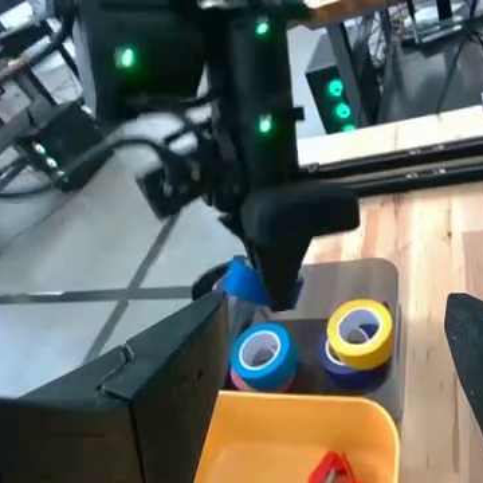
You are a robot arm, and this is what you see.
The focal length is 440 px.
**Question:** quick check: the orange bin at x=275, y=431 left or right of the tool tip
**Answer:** left

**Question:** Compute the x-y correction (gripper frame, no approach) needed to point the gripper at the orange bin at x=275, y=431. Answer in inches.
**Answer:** 1.3 inches to the left / 8.9 inches down

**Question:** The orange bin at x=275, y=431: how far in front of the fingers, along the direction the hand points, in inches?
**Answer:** 8.0 inches

